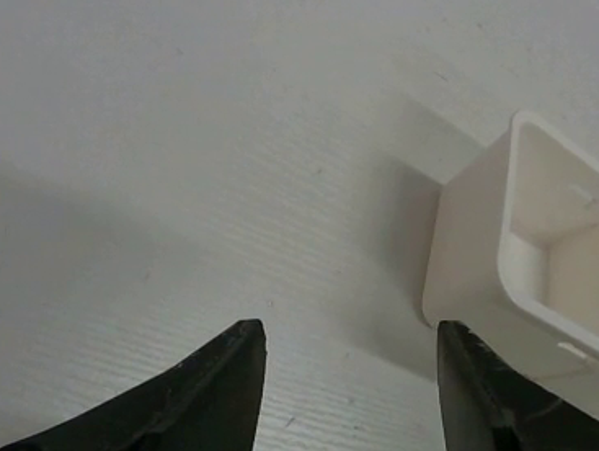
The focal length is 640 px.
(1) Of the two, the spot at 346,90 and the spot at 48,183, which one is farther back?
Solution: spot at 346,90
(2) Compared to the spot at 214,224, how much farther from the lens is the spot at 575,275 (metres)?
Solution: 0.062
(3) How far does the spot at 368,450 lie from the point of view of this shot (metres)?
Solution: 0.248
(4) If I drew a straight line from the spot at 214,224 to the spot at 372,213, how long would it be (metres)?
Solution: 0.078
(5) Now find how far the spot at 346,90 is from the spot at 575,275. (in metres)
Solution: 0.150
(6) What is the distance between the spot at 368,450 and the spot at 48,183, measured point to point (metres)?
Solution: 0.153
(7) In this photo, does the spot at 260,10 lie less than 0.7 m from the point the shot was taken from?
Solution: Yes.
